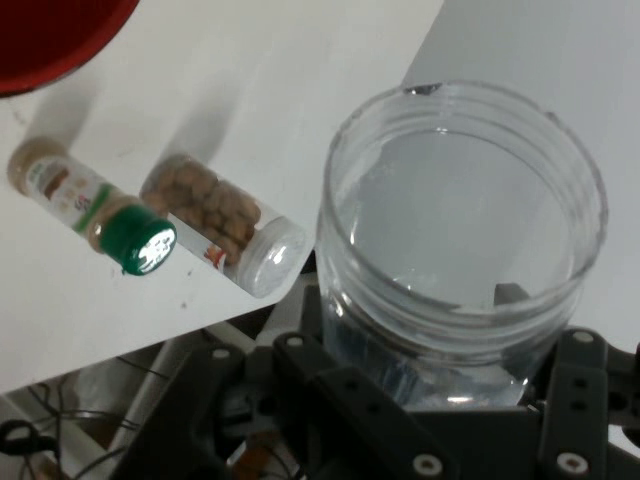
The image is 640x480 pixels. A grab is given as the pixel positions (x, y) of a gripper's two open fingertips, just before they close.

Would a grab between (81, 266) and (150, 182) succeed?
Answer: Yes

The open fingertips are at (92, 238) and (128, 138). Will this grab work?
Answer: No

